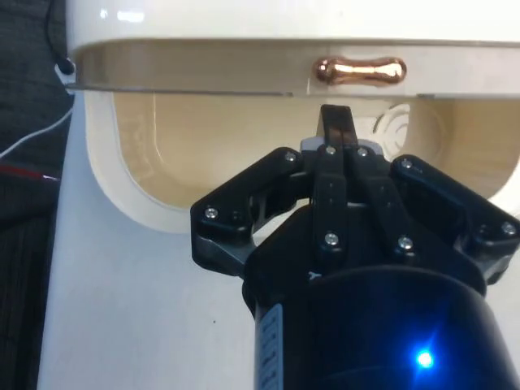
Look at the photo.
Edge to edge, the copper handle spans 11mm.
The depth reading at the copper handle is 244mm.
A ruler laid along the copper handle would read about 47mm.
